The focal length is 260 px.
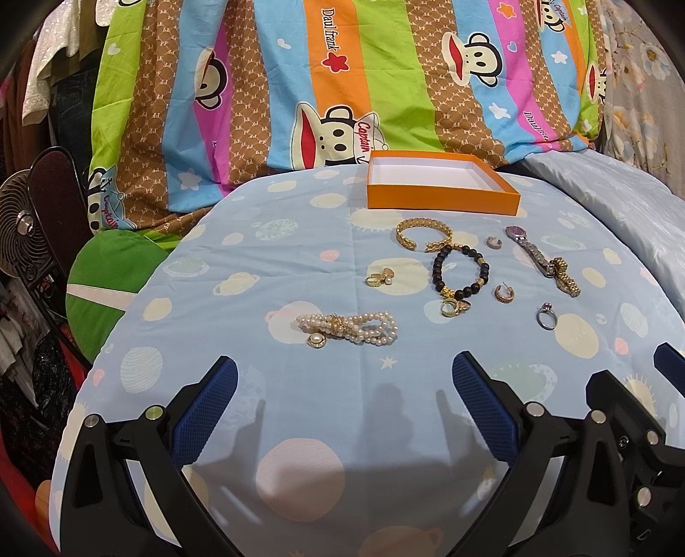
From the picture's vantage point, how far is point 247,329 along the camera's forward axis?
0.620ft

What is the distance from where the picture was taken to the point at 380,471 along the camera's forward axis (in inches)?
4.19

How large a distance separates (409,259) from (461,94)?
22.71 inches

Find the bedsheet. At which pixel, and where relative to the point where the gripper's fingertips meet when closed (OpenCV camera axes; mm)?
(300, 257), offset (-41, -55, 125)

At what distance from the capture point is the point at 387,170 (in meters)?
0.441

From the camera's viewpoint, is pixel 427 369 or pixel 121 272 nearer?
pixel 427 369

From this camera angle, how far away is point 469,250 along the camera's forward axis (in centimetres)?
23.2

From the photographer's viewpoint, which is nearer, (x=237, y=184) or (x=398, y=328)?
(x=398, y=328)

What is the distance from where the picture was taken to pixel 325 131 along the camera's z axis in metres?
0.499

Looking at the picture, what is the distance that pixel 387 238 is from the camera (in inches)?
10.51

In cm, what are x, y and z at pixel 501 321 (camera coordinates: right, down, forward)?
(11.8, 3.2, 16.9)

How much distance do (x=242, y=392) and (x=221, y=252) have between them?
18.2 cm

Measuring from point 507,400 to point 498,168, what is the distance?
601mm

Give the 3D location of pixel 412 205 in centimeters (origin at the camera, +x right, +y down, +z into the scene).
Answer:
(8.6, -9.0, 31.1)

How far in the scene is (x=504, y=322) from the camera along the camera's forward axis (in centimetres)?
16.8

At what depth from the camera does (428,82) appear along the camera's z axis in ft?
1.617

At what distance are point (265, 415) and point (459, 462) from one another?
0.368 feet

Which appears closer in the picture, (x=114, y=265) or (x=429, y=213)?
(x=429, y=213)
